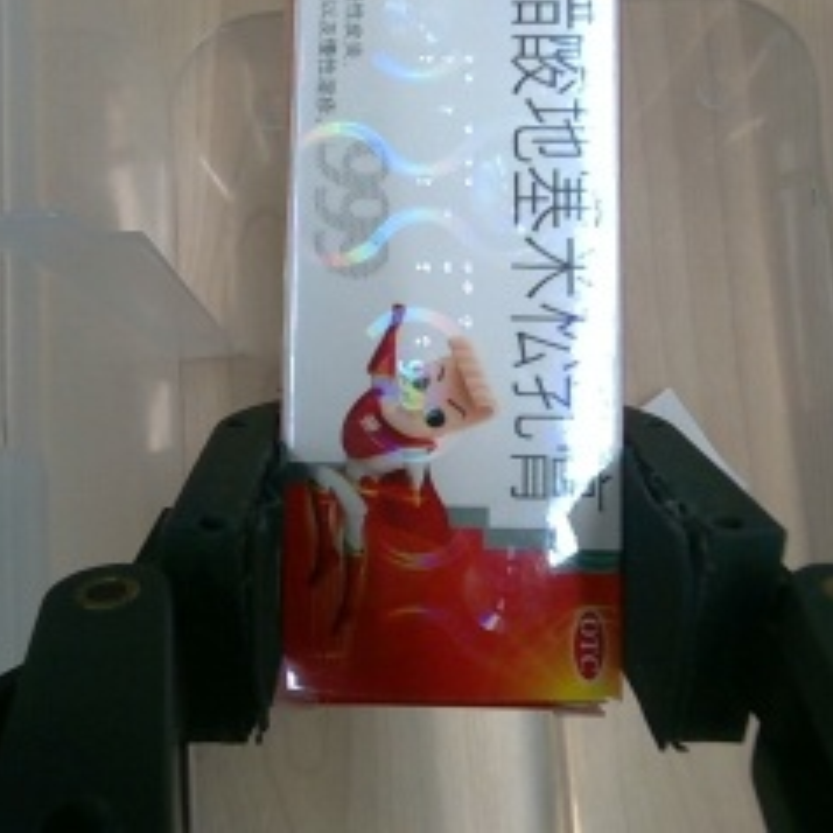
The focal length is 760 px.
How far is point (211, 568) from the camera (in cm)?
7.2
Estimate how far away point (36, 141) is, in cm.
20.0
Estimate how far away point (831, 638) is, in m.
0.062
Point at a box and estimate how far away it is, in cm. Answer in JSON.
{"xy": [453, 271], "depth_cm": 9.0}
